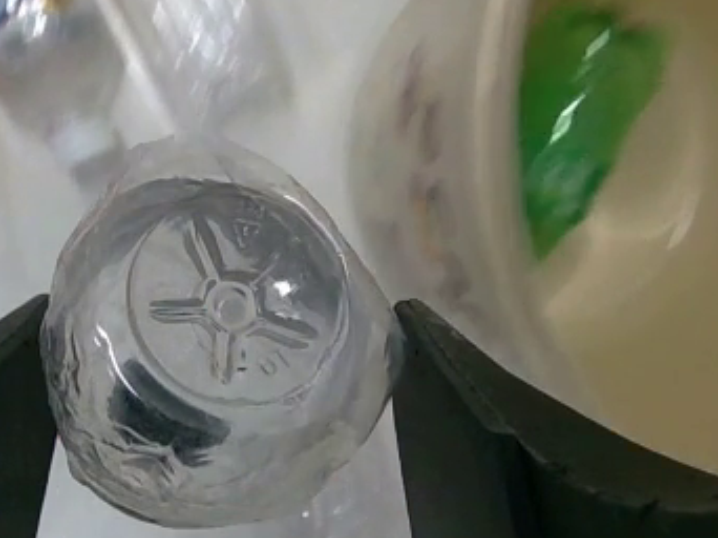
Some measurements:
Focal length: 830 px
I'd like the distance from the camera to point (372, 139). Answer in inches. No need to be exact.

approx. 14 in

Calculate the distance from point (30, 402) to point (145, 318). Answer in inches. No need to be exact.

approx. 1 in

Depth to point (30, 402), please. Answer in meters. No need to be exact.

approx. 0.12 m

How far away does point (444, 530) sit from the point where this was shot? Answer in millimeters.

approx. 110 mm

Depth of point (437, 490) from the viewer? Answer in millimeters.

approx. 114 mm

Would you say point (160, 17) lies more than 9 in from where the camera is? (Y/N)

Y

